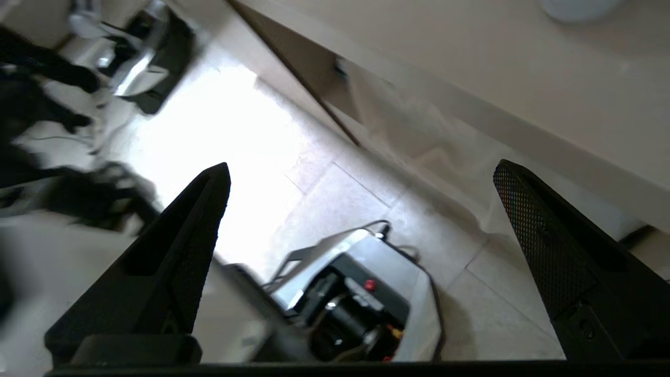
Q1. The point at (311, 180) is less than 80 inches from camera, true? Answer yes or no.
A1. yes

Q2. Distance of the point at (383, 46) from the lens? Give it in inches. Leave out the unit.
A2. 16.1

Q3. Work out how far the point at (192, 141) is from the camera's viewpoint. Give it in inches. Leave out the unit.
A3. 77.8

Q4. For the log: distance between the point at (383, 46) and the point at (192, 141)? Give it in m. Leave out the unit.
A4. 1.808

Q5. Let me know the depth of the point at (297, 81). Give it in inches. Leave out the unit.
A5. 36.6

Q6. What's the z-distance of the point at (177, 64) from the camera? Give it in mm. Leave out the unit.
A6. 2107

